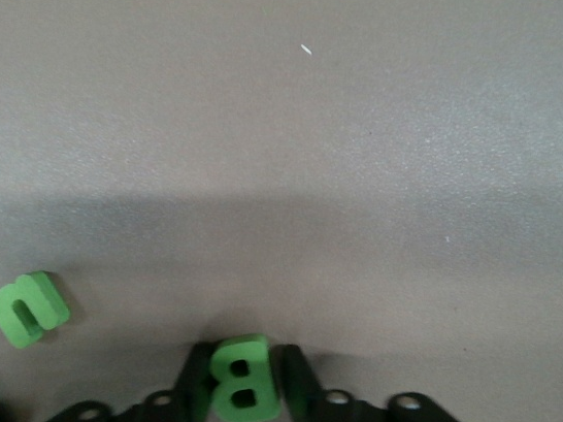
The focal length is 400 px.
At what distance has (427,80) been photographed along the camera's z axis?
0.480 feet

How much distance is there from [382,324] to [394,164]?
0.198 ft

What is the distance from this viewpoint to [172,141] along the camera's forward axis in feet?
0.504

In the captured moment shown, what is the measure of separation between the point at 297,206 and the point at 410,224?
4.3cm

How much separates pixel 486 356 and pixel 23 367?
185mm

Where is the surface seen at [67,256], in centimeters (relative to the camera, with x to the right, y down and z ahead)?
(-8.6, 1.8, 15.8)

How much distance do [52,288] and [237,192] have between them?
0.084 m

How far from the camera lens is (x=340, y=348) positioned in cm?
15.2

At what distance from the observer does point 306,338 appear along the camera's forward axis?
0.153 meters

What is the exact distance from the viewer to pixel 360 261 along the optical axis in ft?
0.494

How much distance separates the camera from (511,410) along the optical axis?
14.9 centimetres

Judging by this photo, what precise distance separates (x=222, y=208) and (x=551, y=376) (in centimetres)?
13.8

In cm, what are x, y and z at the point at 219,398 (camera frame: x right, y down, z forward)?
(-2.3, 6.8, 14.3)

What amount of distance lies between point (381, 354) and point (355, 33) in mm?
120

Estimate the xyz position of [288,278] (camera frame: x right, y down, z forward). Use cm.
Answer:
(0.3, 2.6, 15.3)

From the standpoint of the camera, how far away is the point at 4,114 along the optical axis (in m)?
0.158

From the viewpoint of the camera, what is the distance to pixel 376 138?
0.487ft

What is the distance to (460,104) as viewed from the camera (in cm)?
14.6
